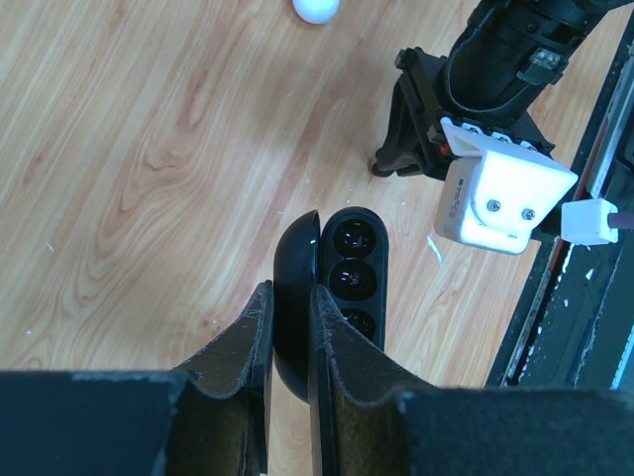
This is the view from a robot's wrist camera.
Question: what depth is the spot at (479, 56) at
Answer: About 23.5 cm

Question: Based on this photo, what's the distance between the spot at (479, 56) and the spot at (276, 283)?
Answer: About 17.9 cm

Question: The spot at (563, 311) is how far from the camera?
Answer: About 46.2 cm

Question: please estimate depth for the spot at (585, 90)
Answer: About 46.6 cm

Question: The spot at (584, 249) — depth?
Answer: About 47.0 cm

